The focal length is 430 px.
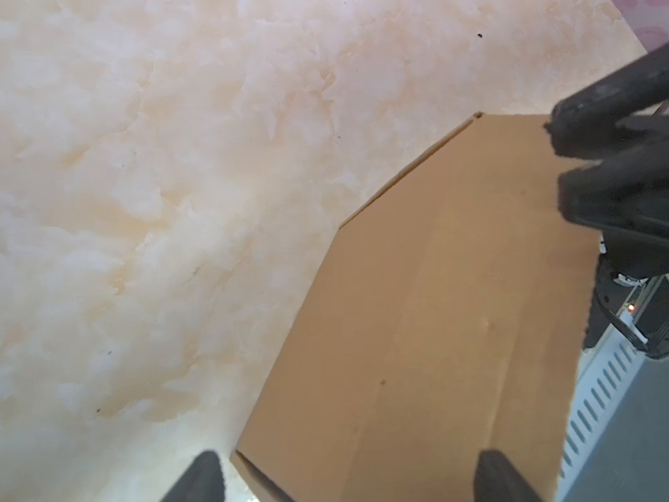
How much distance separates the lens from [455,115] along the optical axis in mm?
375

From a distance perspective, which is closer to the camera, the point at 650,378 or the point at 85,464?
the point at 85,464

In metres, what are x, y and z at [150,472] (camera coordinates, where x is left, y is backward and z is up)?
(0.096, -0.237, -0.108)

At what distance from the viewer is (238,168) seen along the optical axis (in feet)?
0.959

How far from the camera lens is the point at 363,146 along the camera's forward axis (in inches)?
13.07

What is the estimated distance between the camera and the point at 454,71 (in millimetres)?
387

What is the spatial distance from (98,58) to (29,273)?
0.132 metres

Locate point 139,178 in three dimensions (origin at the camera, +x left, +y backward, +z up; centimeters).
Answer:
(11.9, -26.9, 4.2)

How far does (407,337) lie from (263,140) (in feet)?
0.693

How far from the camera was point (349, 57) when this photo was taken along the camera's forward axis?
13.68 inches

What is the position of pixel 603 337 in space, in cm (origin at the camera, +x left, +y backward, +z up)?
(-23.1, -36.7, -6.9)

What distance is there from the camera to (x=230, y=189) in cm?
28.7

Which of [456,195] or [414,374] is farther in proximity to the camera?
[456,195]

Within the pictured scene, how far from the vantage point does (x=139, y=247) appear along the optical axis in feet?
0.852

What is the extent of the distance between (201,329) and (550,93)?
0.394 meters

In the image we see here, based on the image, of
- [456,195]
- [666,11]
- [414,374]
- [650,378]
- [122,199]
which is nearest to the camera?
[414,374]

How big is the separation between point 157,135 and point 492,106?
0.956 ft

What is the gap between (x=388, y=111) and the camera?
348 mm

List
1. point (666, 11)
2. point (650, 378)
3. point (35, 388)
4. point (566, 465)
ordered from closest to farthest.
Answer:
point (35, 388) < point (566, 465) < point (650, 378) < point (666, 11)

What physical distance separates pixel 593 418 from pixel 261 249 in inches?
11.43

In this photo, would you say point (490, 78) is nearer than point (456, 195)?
No

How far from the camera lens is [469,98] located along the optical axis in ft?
1.263
